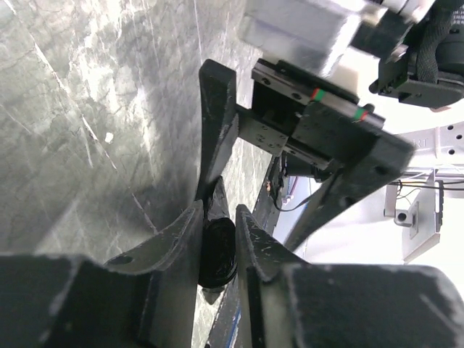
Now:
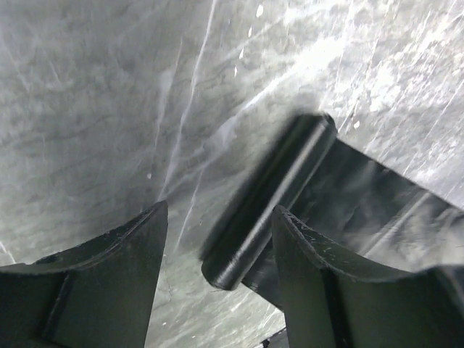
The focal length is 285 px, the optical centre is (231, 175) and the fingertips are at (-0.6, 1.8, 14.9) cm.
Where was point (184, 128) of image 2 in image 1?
out of view
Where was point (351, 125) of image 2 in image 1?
[102, 144]
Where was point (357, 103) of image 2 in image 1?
[85, 120]
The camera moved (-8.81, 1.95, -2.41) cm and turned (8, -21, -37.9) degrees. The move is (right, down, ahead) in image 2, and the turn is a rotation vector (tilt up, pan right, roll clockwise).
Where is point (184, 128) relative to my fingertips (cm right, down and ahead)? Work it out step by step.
In image 1: out of view, so can't triangulate
Depth by eye ≈ 14.1 cm
Right of the camera = (x - centre x) × depth / focal length = (184 - 231) × 14.1 / 285 = -2.3 cm
Down from the camera = (y - centre y) × depth / focal length = (128 - 175) × 14.1 / 285 = -2.3 cm
From the fingertips = (right, down, depth) - fingertips = (-2.3, -2.3, 14.1) - (-0.6, 1.8, 14.9) = (-1.7, -4.1, -0.8) cm
Is that point where the fingertips would close? no
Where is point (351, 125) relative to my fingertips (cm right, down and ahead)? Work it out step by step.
In image 1: (102, 144)
Lens distortion: small
With the camera's turn undone = (102, 144) rotated by (-8, 21, 37.9) degrees = (238, 148)
Shift in x = 238 - 351 = -113 px
Pixels from centre = 238 - 231 = 7 px
Depth = (focal length × move right - pixels from centre × move ahead) / shift = (285 × (-8.81) - 7 × (-2.41)) / (-113) = (-2510.85 - (-16.87)) / (-113) = -2493.98 / (-113) = 22.1 cm
Right of the camera = (x - centre x) × depth / focal length = (351 - 231) × 22.1 / 285 = 9.3 cm
Down from the camera = (y - centre y) × depth / focal length = (125 - 175) × 22.1 / 285 = -3.9 cm
From the fingertips = (right, down, depth) - fingertips = (9.3, -3.9, 22.1) - (-0.6, 1.8, 14.9) = (9.9, -5.7, 7.2) cm
Is that point where the fingertips would close? no
